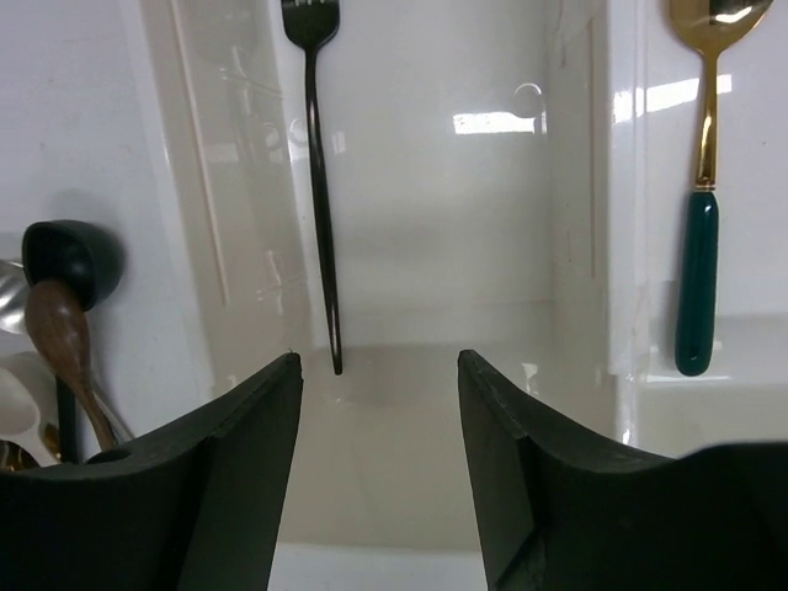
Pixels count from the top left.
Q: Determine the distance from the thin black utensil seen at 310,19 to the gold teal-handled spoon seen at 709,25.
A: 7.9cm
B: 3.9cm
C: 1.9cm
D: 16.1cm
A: D
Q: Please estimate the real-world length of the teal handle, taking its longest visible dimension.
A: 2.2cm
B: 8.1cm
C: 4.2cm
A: B
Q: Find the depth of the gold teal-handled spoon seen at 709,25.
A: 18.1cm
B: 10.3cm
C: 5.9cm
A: A
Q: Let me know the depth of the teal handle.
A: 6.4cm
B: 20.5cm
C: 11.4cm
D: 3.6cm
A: B
